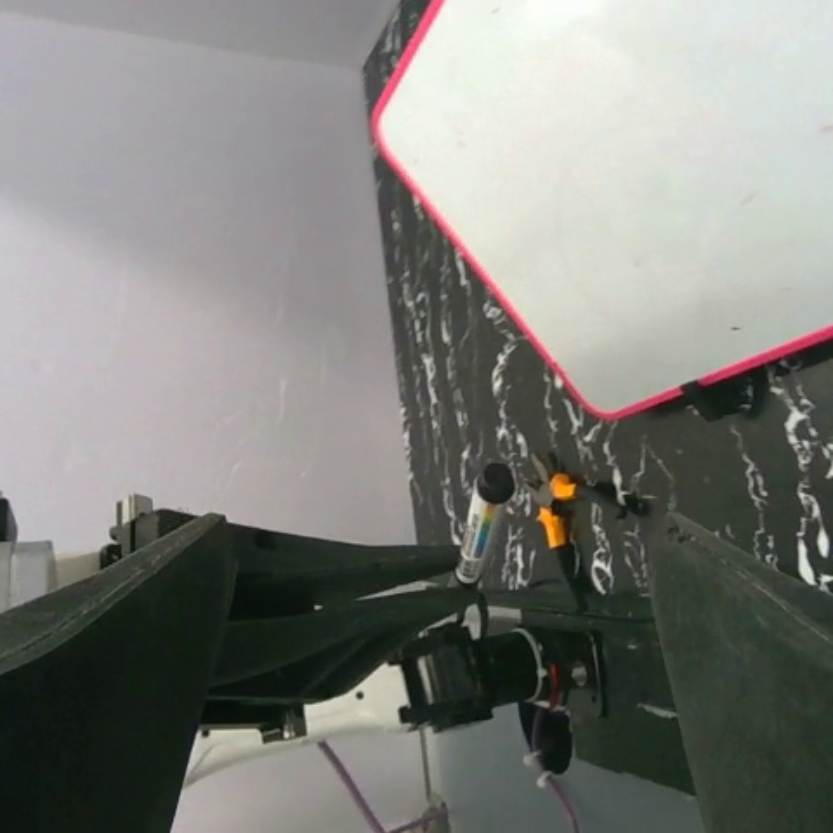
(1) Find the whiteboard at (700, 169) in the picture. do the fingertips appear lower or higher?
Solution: lower
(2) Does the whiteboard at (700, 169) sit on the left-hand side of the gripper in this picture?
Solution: no
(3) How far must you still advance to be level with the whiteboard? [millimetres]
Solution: roughly 258 millimetres
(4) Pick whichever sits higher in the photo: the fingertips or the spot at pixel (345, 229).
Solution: the spot at pixel (345, 229)
